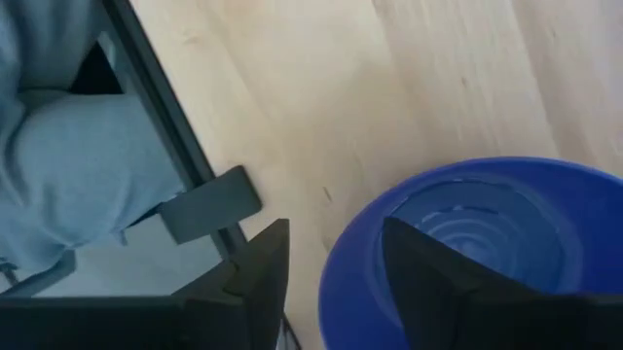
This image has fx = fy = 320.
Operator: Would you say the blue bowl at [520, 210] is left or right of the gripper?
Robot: Right
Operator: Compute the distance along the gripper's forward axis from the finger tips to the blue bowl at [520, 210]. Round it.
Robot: 0.02 metres
